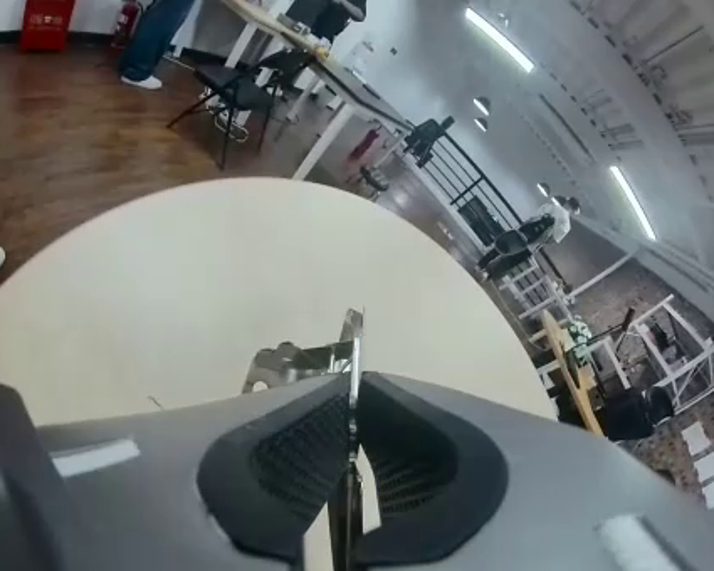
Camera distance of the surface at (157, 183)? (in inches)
31.0 in.
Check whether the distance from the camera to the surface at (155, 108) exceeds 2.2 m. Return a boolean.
False
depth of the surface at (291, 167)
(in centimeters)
147.8 cm.
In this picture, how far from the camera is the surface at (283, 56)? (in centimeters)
71.8 cm.
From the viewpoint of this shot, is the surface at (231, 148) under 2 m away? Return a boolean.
True
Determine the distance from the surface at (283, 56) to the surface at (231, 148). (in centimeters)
62.8 cm.
